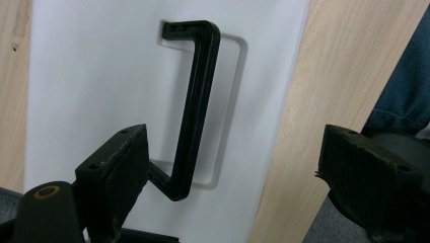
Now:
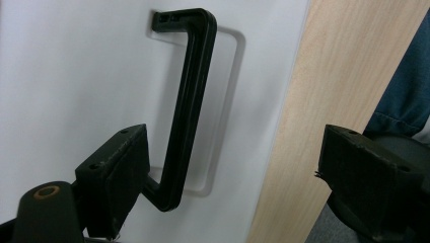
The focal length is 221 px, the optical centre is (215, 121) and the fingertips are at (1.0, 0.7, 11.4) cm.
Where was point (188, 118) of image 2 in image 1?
[195, 118]
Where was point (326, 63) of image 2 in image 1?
[325, 64]
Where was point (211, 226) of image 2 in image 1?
[217, 216]
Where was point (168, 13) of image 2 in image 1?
[177, 24]
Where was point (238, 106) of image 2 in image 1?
[242, 106]
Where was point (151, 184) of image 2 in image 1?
[163, 177]
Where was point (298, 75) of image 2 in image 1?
[298, 76]
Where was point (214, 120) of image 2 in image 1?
[220, 119]
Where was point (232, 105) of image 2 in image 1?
[236, 105]
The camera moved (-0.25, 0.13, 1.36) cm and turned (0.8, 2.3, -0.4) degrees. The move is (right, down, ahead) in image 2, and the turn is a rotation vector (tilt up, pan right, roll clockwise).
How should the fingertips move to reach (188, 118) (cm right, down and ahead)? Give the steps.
In image 1: (195, 118)
Lens distortion: small
With the camera's turn undone = (195, 118) rotated by (-0.8, -2.3, 0.4) degrees = (186, 121)
Shift in y = 121 - 118 = 3 px, too small to triangulate
Depth by eye ≈ 11.0 cm
Right of the camera = (x - centre x) * depth / focal length = (188 - 215) * 11.0 / 221 = -1.3 cm
Down from the camera = (y - centre y) * depth / focal length = (118 - 121) * 11.0 / 221 = -0.1 cm
From the fingertips = (right, down, depth) - fingertips = (-1.3, -0.1, 11.0) - (1.0, 0.7, 11.4) = (-2.3, -0.8, -0.4) cm
Between the fingers? maybe
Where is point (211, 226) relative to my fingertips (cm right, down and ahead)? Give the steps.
In image 1: (217, 216)
Lens distortion: small
With the camera's turn undone = (217, 216) rotated by (-0.8, -2.3, 0.4) degrees = (207, 220)
Shift in y = 220 - 226 = -6 px, too small to triangulate
Depth by eye ≈ 16.1 cm
Right of the camera = (x - centre x) * depth / focal length = (211 - 215) * 16.1 / 221 = -0.3 cm
Down from the camera = (y - centre y) * depth / focal length = (226 - 121) * 16.1 / 221 = 7.6 cm
From the fingertips = (right, down, depth) - fingertips = (-0.3, 7.6, 16.1) - (1.0, 0.7, 11.4) = (-1.3, 6.9, 4.7) cm
Between the fingers? no
